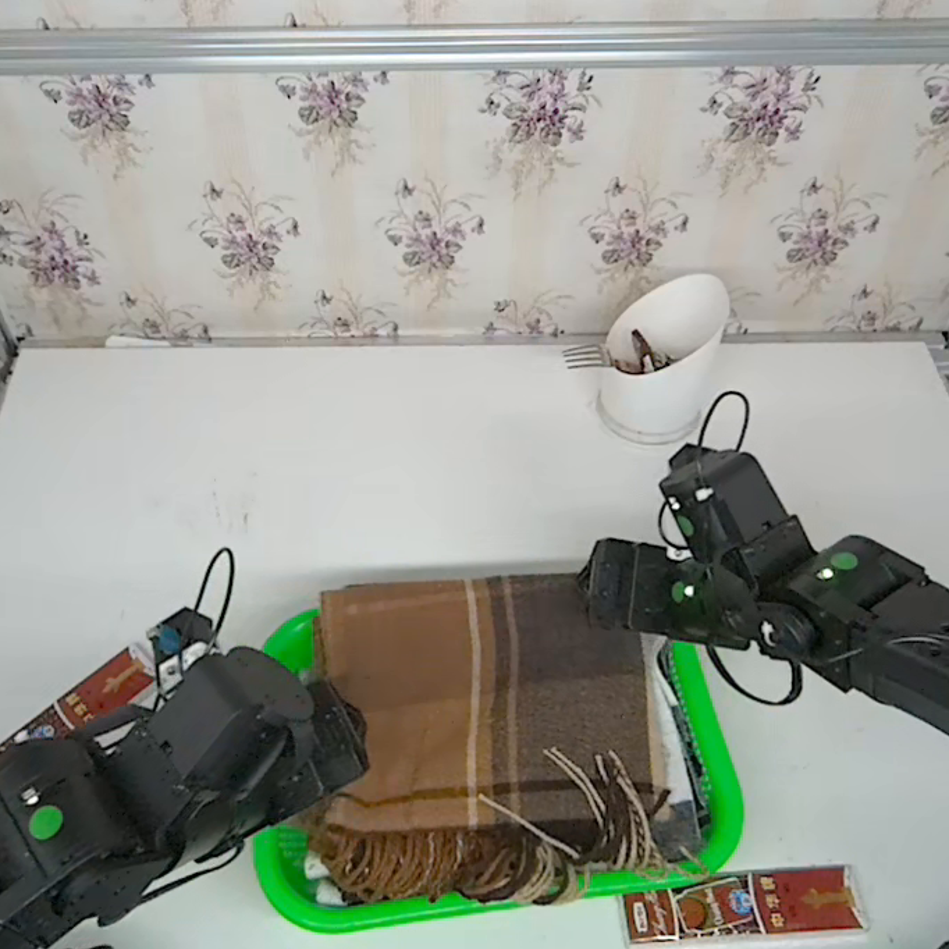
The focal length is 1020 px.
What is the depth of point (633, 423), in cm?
111.5
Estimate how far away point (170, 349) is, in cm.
125.9
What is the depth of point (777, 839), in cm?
86.2
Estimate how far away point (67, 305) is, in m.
1.23
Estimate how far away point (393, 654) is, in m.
0.85
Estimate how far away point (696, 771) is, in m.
0.81
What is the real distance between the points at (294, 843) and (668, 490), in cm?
39.0
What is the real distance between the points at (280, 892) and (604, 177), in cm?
77.7
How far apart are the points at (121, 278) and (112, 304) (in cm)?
4.1
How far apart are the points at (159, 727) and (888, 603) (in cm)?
40.3
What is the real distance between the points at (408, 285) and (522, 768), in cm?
62.9
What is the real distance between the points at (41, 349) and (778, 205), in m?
0.89
